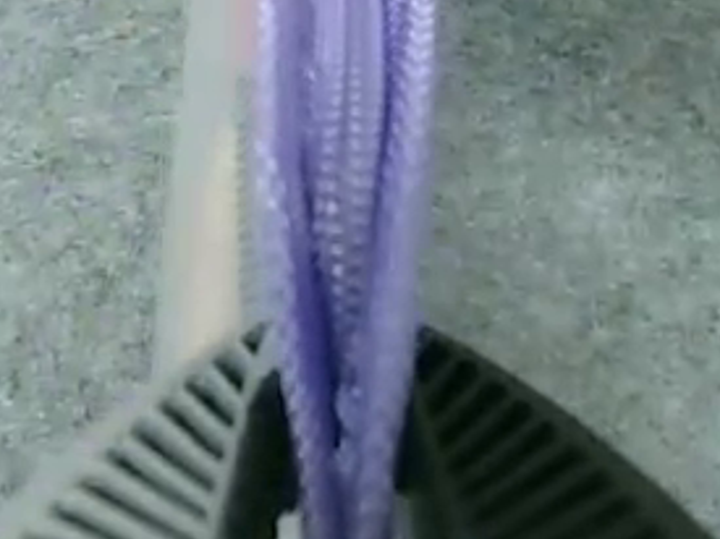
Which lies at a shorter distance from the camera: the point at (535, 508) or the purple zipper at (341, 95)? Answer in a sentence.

That's the point at (535, 508).

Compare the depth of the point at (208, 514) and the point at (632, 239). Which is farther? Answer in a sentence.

The farther one is the point at (632, 239).

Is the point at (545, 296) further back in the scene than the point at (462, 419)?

yes

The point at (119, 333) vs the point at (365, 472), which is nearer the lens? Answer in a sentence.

I'd say the point at (365, 472).

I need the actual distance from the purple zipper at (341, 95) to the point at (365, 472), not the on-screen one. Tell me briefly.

About 3.6 cm, straight-line.

